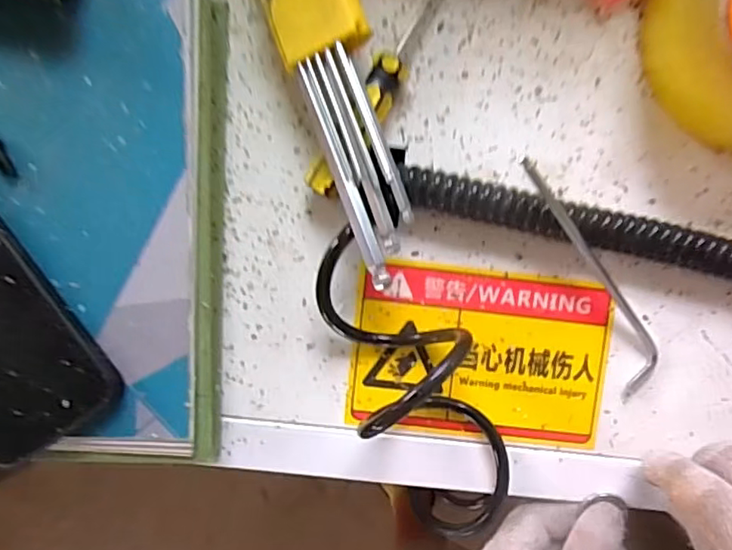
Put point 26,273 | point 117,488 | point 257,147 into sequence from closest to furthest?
1. point 26,273
2. point 257,147
3. point 117,488

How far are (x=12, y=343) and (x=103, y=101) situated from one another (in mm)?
127

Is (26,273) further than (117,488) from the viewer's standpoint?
No

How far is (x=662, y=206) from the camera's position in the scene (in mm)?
323

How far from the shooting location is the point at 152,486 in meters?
1.356

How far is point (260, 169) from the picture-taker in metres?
0.353

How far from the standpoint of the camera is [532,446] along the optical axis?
343mm

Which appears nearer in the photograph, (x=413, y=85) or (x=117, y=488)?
(x=413, y=85)

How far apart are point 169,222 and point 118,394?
0.092m

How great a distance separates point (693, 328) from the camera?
327 mm

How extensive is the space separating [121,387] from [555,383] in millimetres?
235

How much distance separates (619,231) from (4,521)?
1.435 metres

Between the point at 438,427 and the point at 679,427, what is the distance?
0.145 meters

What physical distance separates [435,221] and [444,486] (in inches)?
6.21

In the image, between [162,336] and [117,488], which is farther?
[117,488]

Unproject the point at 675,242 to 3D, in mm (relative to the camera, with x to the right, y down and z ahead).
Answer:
(170, -18, 305)

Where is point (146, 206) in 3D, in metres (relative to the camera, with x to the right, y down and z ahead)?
(-0.108, -0.034, 0.321)

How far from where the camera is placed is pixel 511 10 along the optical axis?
32.7cm

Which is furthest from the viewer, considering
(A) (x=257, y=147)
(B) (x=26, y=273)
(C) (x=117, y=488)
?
(C) (x=117, y=488)

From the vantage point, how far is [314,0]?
1.028 feet

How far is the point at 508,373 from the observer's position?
0.342 m

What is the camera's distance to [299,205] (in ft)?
1.149

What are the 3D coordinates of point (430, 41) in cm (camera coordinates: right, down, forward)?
(3.7, -13.0, 33.3)
